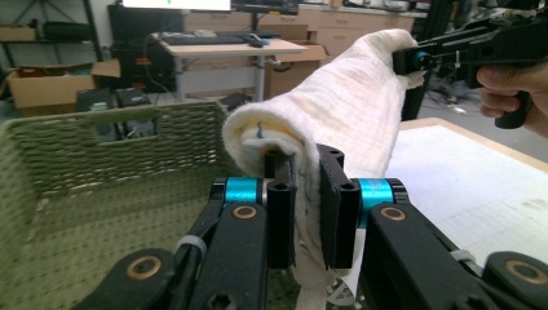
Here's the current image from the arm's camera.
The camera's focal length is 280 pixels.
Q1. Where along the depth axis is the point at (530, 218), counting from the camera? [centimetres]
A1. The camera is 42.3 centimetres from the point at (530, 218).

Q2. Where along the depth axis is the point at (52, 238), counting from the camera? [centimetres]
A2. The camera is 32.4 centimetres from the point at (52, 238).

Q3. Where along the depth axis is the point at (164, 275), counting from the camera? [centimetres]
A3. The camera is 5.2 centimetres from the point at (164, 275).

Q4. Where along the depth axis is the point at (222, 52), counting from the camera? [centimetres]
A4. The camera is 144.9 centimetres from the point at (222, 52).

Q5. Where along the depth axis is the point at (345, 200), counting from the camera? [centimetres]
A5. The camera is 7.8 centimetres from the point at (345, 200).

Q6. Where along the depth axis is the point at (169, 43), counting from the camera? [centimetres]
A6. The camera is 147.5 centimetres from the point at (169, 43).

